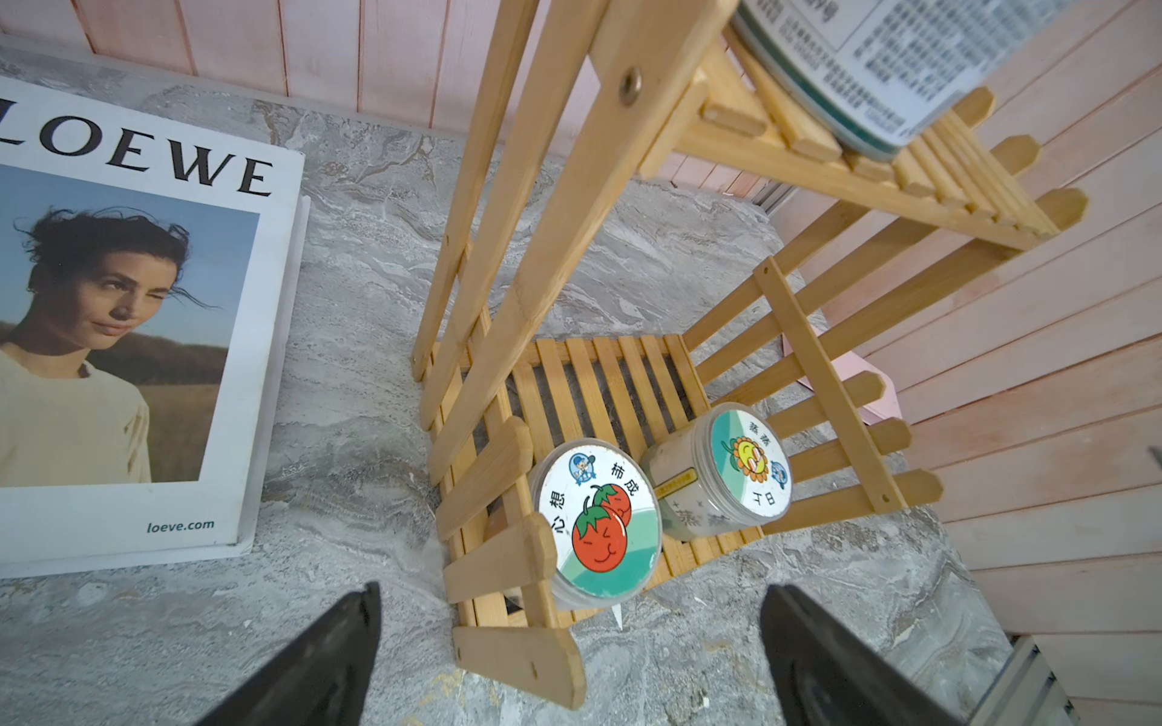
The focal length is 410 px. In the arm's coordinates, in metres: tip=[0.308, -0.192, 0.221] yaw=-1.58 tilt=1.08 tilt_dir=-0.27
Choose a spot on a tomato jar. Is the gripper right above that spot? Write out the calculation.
Tomato jar: at (595, 500)
Where the gripper would land: (430, 627)
Error right in the picture ~ 0.062 m
Error up in the picture ~ 0.054 m
Picture right, in the arm's axes = (cos(yaw), sin(yaw)) = (cos(-1.58), sin(-1.58)) = (-0.009, -1.000)
Picture up, in the arm's axes = (-sin(yaw), cos(yaw)) = (1.000, -0.009)
Move = error right * picture right + error up * picture up = 0.062 * (-0.009, -1.000) + 0.054 * (1.000, -0.009) = (0.053, -0.062) m
Target = tip + move = (0.308, -0.192) + (0.053, -0.062) = (0.361, -0.254) m
Length of the move = sqrt(0.053**2 + (-0.062)**2) = 0.082 m
Lined up (within 0.02 m)? 0.082 >= 0.02, so no
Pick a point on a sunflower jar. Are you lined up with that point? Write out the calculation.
Sunflower jar: at (716, 470)
Where the gripper would land: (430, 627)
Error right in the picture ~ 0.155 m
Error up in the picture ~ 0.082 m
Picture right, in the arm's axes = (cos(yaw), sin(yaw)) = (cos(-1.58), sin(-1.58)) = (-0.009, -1.000)
Picture up, in the arm's axes = (-sin(yaw), cos(yaw)) = (1.000, -0.009)
Move = error right * picture right + error up * picture up = 0.155 * (-0.009, -1.000) + 0.082 * (1.000, -0.009) = (0.081, -0.156) m
Target = tip + move = (0.308, -0.192) + (0.081, -0.156) = (0.389, -0.348) m
Length of the move = sqrt(0.081**2 + (-0.156)**2) = 0.176 m
Lined up (within 0.02 m)? 0.176 >= 0.02, so no
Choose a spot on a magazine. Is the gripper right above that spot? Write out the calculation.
Magazine: at (155, 213)
Where the gripper would land: (430, 627)
Error right in the picture ~ -0.207 m
Error up in the picture ~ 0.205 m
Picture right, in the arm's axes = (cos(yaw), sin(yaw)) = (cos(-1.58), sin(-1.58)) = (-0.009, -1.000)
Picture up, in the arm's axes = (-sin(yaw), cos(yaw)) = (1.000, -0.009)
Move = error right * picture right + error up * picture up = -0.207 * (-0.009, -1.000) + 0.205 * (1.000, -0.009) = (0.207, 0.205) m
Target = tip + move = (0.308, -0.192) + (0.207, 0.205) = (0.515, 0.013) m
Length of the move = sqrt(0.207**2 + 0.205**2) = 0.291 m
Lined up (within 0.02 m)? 0.291 >= 0.02, so no
